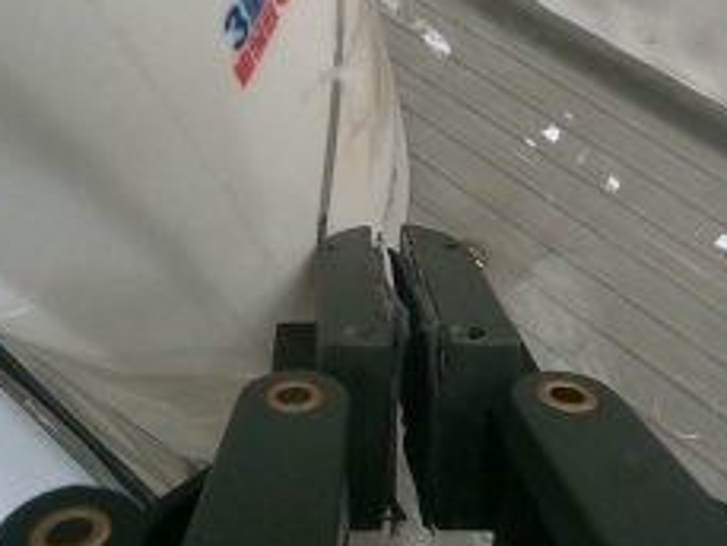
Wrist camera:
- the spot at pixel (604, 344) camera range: 0.157 meters
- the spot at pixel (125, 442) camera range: 0.148 meters
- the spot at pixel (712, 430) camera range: 0.150 meters
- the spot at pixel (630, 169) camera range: 0.172 meters
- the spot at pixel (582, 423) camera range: 0.068 meters
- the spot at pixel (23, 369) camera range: 0.155 meters
